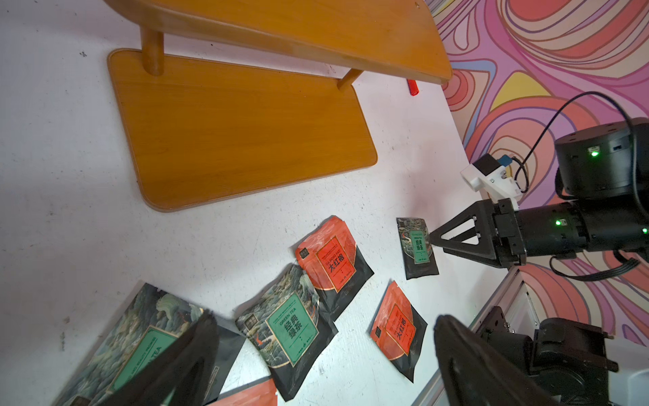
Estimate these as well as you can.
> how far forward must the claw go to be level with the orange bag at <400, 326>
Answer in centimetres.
13.2 centimetres
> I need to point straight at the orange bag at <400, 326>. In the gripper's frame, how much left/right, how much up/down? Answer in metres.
0.097 metres to the right, 0.184 metres down
